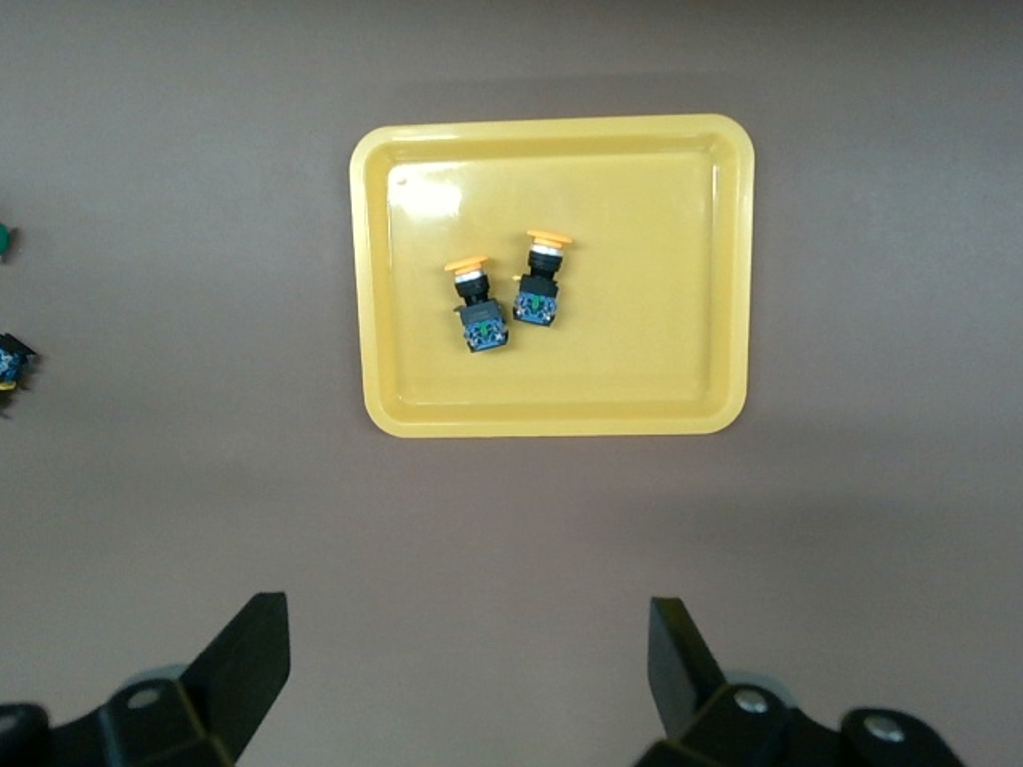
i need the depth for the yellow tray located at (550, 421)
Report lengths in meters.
0.552 m.

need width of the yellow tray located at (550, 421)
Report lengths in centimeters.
Just about 33.6 cm.

